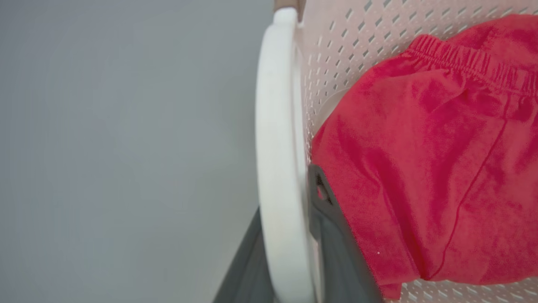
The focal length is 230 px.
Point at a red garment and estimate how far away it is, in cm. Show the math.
Position in the image: (451, 141)
Edge pixels: (440, 40), (471, 283)
Apparent size = sqrt((471 - 440)^2 + (283 - 40)^2) = 245 px
Real size ≈ 15.9 cm
Distance from the camera = focal length * real size / apparent size = 230 * 15.9 / 245 = 14.9 cm
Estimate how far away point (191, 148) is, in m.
0.211
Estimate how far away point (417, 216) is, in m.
0.144
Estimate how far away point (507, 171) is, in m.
0.129
